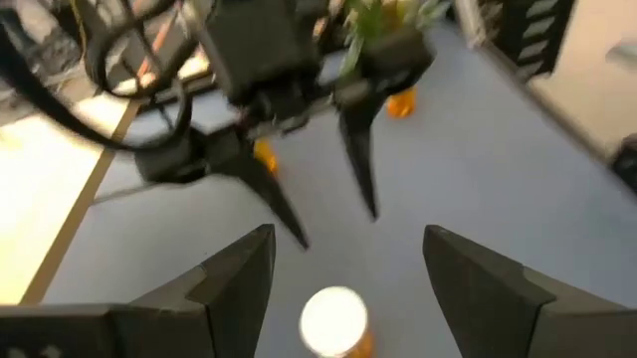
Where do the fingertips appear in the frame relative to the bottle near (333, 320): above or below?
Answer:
Above.
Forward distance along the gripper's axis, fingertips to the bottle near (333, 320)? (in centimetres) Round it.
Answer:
Approx. 8 cm.
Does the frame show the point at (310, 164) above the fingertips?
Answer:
Yes.
